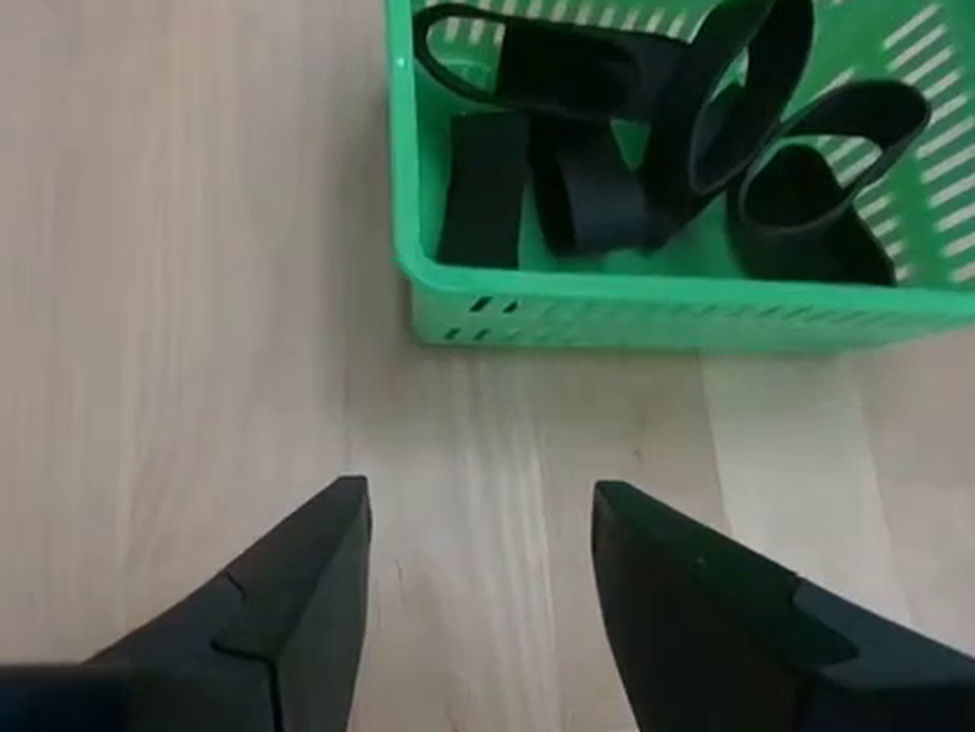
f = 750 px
**fingers to the green basket seen at x=973, y=214 how far
Answer in cm. Leave out the unit.**
15.4

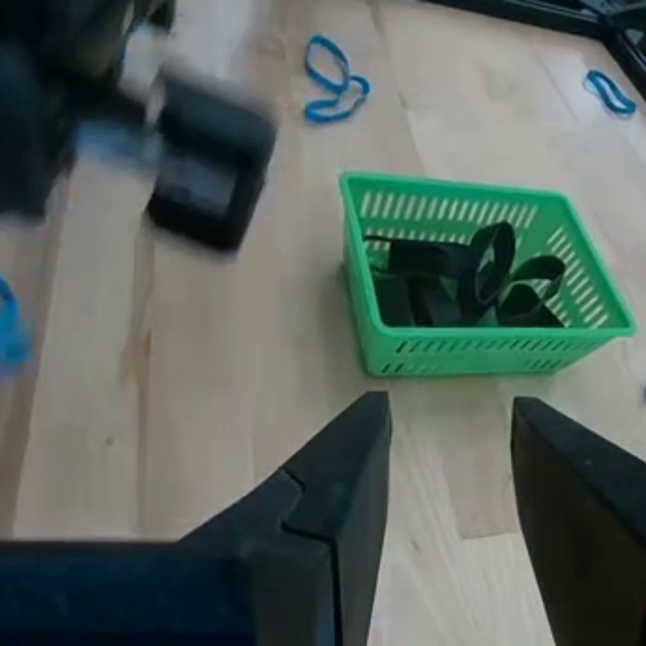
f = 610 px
**fingers to the green basket seen at x=401, y=206 how far
Answer in cm. Leave out the unit.**
26.5

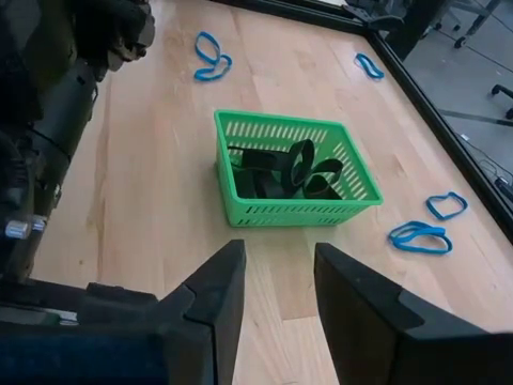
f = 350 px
**fingers to the green basket seen at x=249, y=129 how far
Answer in cm. Leave out the unit.**
26.4

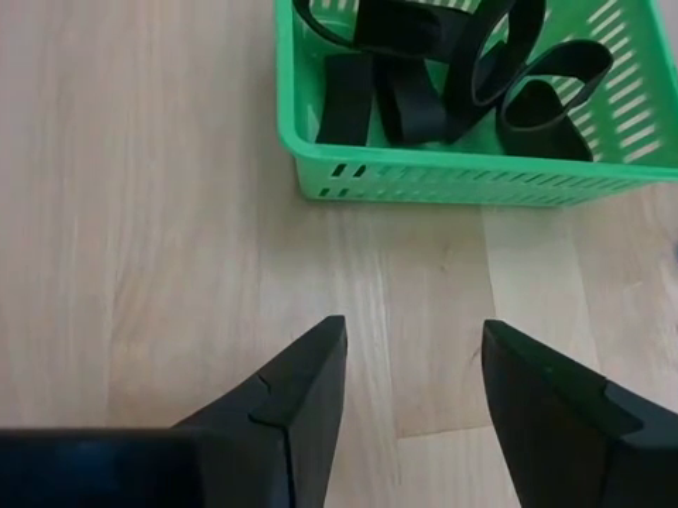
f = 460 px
**fingers to the green basket seen at x=633, y=120 how far
Answer in cm. Leave out the unit.**
14.3

